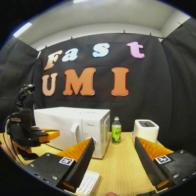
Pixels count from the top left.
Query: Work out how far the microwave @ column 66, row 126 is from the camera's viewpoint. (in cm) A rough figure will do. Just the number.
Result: 36
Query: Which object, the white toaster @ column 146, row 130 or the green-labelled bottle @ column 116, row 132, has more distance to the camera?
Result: green-labelled bottle
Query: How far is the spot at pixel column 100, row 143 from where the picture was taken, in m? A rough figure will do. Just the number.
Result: 0.33
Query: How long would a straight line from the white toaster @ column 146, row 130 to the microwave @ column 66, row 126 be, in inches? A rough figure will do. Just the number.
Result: 16
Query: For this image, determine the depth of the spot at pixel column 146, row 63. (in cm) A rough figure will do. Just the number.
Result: 71
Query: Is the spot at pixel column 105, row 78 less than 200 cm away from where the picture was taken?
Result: Yes
